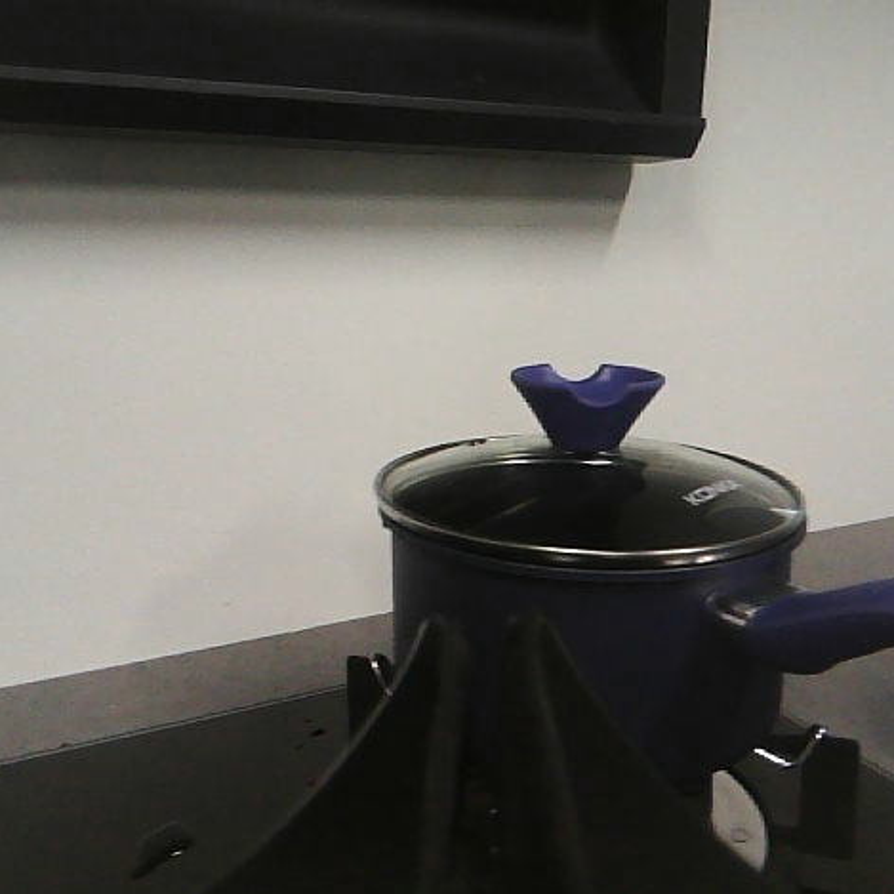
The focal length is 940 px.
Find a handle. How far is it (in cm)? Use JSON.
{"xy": [586, 414], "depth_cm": 36.8}
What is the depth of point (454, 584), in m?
0.320
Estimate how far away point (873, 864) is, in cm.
37.8
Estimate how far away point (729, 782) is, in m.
0.383
